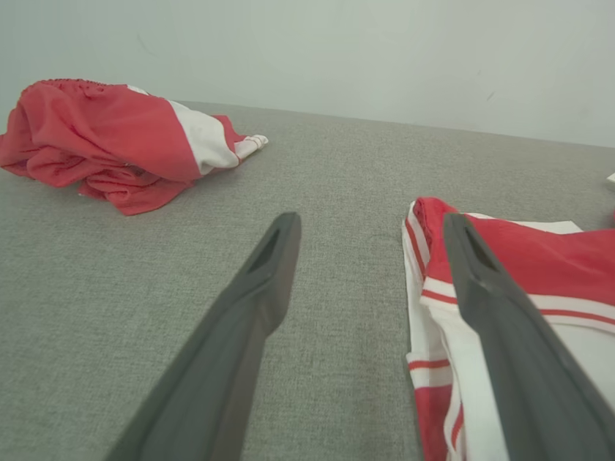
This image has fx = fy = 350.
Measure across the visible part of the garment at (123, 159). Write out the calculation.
Physical span ≈ 8.6 cm
Endpoints: (110, 202), (146, 92)
Span in the image = √((146 − 110)² + (202 − 92)²) = 116 px
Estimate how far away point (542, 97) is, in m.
0.608
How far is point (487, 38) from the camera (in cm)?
55.7
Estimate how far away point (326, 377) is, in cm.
17.3
